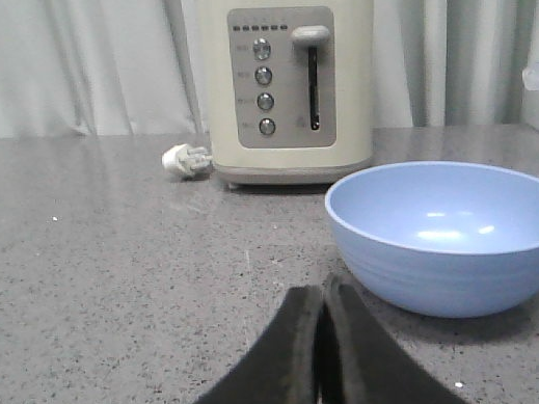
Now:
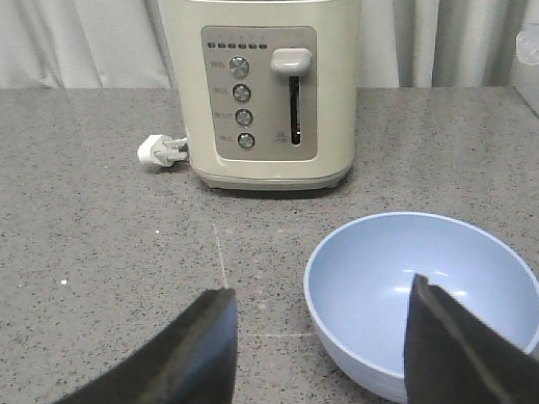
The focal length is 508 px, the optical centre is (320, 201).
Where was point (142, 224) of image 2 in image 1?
[162, 213]
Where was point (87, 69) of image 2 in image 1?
[119, 116]
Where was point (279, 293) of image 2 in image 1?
[300, 255]
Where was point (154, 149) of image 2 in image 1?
[178, 155]
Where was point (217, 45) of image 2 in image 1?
[242, 28]
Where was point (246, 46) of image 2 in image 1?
[268, 28]
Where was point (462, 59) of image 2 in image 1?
[473, 100]
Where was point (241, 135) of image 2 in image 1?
[262, 121]
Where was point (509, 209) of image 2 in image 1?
hidden
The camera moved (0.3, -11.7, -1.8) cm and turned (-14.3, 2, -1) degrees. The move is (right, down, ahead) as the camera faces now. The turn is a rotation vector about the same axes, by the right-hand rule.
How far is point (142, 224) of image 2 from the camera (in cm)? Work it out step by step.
In image 1: (162, 213)
Lens distortion: small
With the camera's turn undone = (162, 213) rotated by (14.3, -2, 1) degrees = (139, 81)
Disparity in y = 81 - 224 = -143 px
Pixels from centre = 81 - 201 = -120 px
Depth = (focal length × move down - pixels from centre × move ahead) / disparity = (508 × (-11.7) - (-120) × (-1.8)) / (-143) = (-5943.6 - 216) / (-143) = -6159.6 / (-143) = 43.1 cm
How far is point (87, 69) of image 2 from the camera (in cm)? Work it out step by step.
In image 1: (119, 116)
Lens distortion: small
With the camera's turn undone = (119, 116) rotated by (14.3, -2, 1) degrees = (84, -30)
Disparity in y = -30 - 69 = -99 px
Pixels from centre = -30 - 201 = -231 px
Depth = (focal length × move down - pixels from centre × move ahead) / disparity = (508 × (-11.7) - (-231) × (-1.8)) / (-99) = (-5943.6 - 415.8) / (-99) = -6359.4 / (-99) = 64.2 cm
